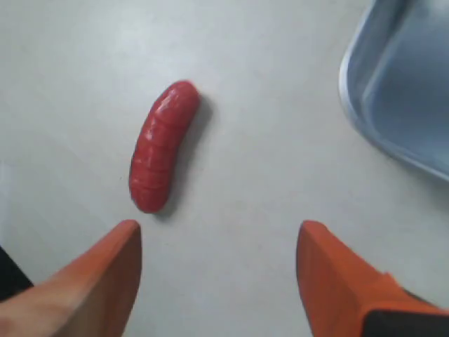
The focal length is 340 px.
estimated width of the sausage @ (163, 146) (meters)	0.028
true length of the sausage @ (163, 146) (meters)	0.091
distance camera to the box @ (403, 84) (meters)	0.212
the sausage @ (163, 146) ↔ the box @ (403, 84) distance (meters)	0.155
